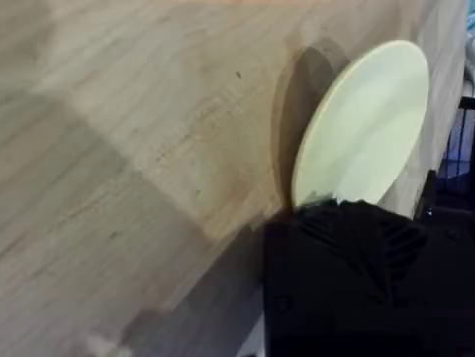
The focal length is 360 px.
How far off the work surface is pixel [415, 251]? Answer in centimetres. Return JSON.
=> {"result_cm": 6.7}
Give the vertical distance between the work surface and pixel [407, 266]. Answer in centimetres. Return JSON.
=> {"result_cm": 6.7}
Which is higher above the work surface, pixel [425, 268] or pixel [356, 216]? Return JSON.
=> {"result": "pixel [425, 268]"}
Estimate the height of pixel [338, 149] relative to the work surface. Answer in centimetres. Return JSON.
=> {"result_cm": 2.8}
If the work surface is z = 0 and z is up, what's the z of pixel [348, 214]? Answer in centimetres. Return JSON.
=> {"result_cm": 4.1}
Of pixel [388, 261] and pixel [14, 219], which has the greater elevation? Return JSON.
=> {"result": "pixel [388, 261]"}
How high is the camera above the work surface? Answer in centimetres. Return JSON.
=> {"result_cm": 8.6}
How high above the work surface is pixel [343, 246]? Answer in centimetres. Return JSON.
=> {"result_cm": 4.7}
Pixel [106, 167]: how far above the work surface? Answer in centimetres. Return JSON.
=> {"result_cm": 0.0}
